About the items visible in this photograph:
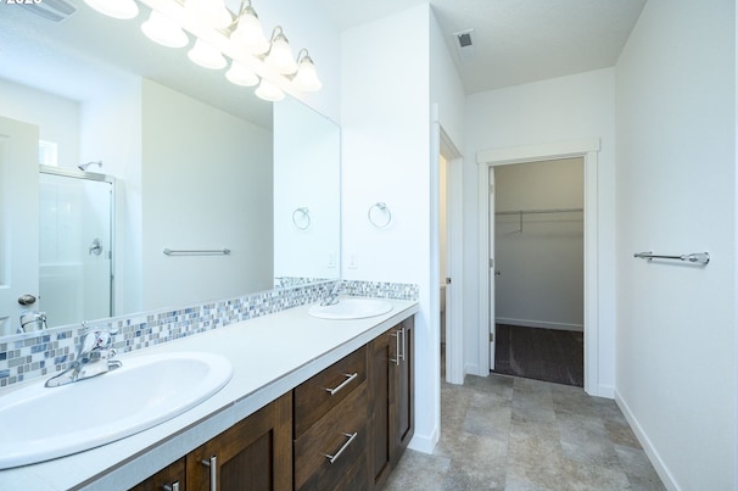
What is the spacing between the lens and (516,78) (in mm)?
2750

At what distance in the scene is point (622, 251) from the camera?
233cm

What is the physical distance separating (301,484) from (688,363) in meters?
1.68

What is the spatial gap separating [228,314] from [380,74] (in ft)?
5.50

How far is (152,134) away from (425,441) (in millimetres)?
2069

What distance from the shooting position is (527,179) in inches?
178

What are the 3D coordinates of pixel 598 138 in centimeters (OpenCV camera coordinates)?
(187, -87, 257)

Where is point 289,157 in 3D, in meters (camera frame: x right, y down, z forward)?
(-0.46, -0.50, 1.86)

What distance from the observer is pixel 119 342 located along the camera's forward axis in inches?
40.6

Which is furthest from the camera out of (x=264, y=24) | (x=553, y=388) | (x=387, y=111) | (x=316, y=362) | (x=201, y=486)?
(x=553, y=388)

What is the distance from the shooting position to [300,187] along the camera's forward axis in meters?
1.94

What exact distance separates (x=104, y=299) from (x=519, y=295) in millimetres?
4747

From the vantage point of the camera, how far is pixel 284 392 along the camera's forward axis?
2.95 ft

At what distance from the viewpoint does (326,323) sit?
146cm

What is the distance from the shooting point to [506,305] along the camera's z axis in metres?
4.70

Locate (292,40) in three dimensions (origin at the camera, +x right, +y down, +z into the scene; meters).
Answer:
(-0.42, -1.12, 1.78)

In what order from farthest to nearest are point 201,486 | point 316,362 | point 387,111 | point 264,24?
point 387,111
point 264,24
point 316,362
point 201,486

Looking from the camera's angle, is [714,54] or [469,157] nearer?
[714,54]

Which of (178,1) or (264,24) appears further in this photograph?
(264,24)

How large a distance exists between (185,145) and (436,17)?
1718 mm

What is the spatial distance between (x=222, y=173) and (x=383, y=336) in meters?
1.06

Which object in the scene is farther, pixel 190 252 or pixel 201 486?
pixel 190 252

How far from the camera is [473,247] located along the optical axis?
116 inches
